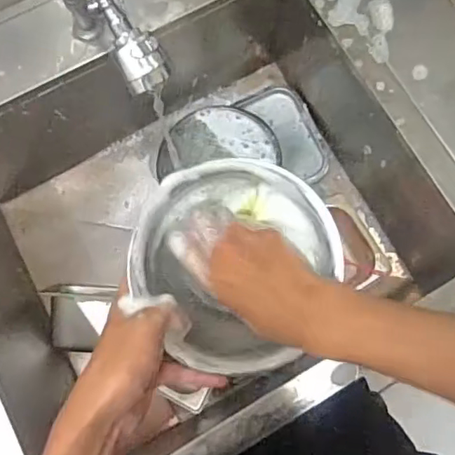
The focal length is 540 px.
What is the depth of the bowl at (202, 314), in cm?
46.8
